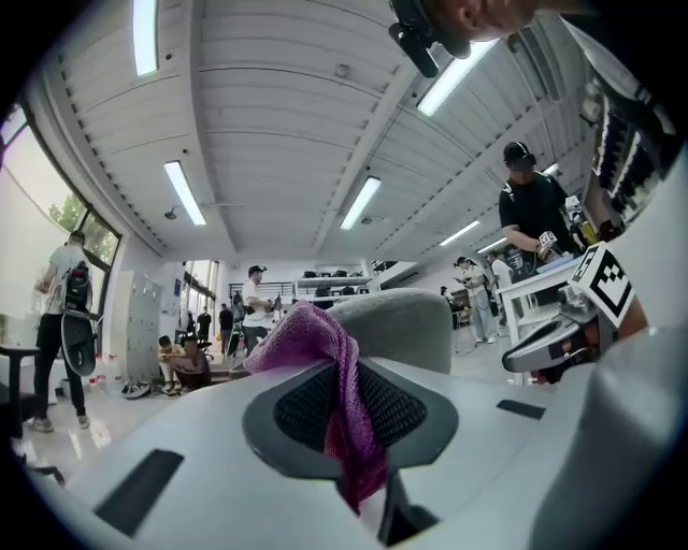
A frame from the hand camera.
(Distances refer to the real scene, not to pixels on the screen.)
**Any idea how far the spot at pixel <428, 155> is from the spot at pixel <468, 171>? A rough figure will do.**
3 feet

**Any idea how far the spot at pixel <237, 206> is from the spot at pixel <206, 366>?
1) 16 feet
2) 9 feet
3) 5 feet
4) 2 feet**
2)

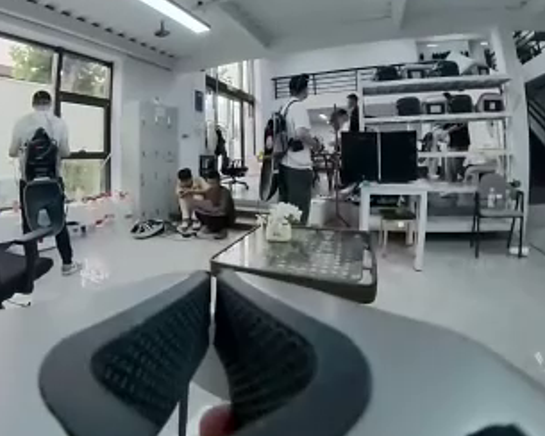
**Any idea how far the spot at pixel <436, 20> is from the spot at pixel <79, 251>?
1) 33 feet
2) 9 feet
3) 18 feet
4) 5 feet**
3)

**Any idea how far the spot at pixel <240, 52> is from the spot at pixel <111, 86>?
1) 7 feet
2) 14 feet
3) 28 feet**
1)

